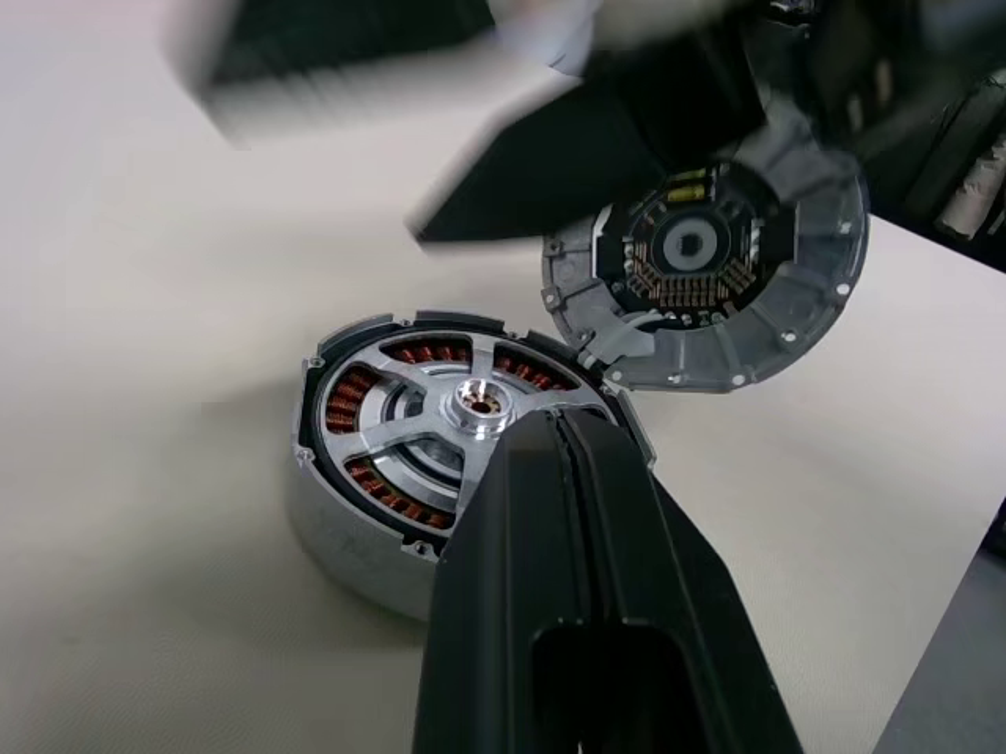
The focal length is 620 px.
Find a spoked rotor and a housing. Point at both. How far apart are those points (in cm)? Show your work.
Spoked rotor: pixel (458, 412), depth ≈ 14.3 cm
Housing: pixel (412, 473), depth ≈ 13.4 cm
Offset across the image ≈ 1.6 cm
Depth offset = 14.3 - 13.4 = 0.9 cm
Total distance = √(offset across the image² + depth offset²) = √(1.6² + 0.9²) = 1.8 cm
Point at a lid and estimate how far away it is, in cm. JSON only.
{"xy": [708, 261], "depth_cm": 15.0}
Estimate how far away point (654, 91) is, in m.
0.112
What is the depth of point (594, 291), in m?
0.162
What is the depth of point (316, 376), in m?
0.150
